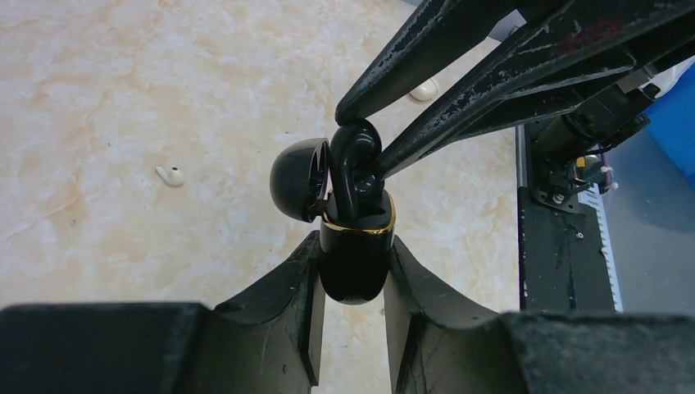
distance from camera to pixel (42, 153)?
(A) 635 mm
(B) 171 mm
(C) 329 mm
C
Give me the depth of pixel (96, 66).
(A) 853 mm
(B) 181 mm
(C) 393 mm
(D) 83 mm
C
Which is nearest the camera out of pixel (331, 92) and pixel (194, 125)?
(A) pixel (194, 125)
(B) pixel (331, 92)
A
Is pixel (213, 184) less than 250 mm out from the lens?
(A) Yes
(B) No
B
